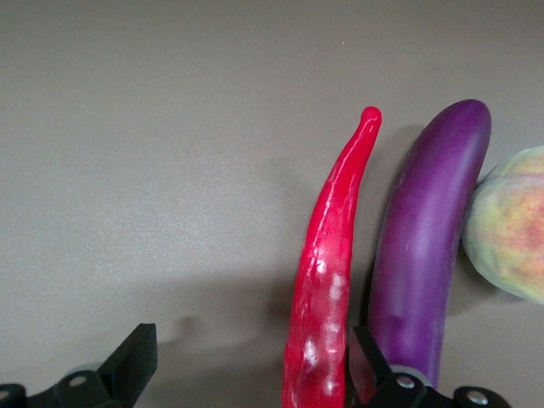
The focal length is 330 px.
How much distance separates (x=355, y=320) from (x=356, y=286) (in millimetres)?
20

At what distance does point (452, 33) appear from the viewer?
0.228 m

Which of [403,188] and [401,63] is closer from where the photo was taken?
[403,188]

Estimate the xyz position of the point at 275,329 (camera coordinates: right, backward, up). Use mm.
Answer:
(1, -182, -67)

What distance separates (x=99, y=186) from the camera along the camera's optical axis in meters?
0.182

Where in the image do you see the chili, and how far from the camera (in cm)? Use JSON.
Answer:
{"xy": [336, 256], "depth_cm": 16.6}

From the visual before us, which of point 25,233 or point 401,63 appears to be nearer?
point 25,233

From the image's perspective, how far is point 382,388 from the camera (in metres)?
0.101

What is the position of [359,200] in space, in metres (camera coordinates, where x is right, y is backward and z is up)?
(0.052, -0.200, 0.005)

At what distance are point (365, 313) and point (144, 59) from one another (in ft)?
0.655

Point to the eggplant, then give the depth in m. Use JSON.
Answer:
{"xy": [425, 239], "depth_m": 0.161}

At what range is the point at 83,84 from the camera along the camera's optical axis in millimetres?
190

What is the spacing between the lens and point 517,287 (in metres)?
0.153

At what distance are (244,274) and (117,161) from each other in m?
0.096

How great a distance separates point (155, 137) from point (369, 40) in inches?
6.01

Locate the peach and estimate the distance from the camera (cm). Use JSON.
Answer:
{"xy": [510, 225], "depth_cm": 14.8}

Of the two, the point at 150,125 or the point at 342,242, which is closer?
the point at 342,242

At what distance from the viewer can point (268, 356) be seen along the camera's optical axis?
179 mm

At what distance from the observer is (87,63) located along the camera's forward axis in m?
0.193

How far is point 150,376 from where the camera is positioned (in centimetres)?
14.3
